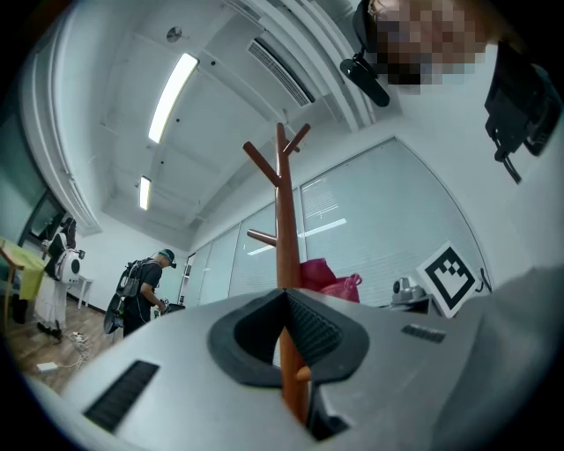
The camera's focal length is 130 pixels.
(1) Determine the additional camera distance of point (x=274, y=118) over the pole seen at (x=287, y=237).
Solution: Behind the pole seen at (x=287, y=237), at a greater camera distance, sits point (x=274, y=118), by 1.28 m.
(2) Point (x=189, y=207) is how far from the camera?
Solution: The range from the camera to point (x=189, y=207) is 2.92 m.
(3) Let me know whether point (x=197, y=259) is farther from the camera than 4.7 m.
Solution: nope
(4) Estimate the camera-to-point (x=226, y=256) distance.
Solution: The camera sees point (x=226, y=256) at a depth of 1.75 m.
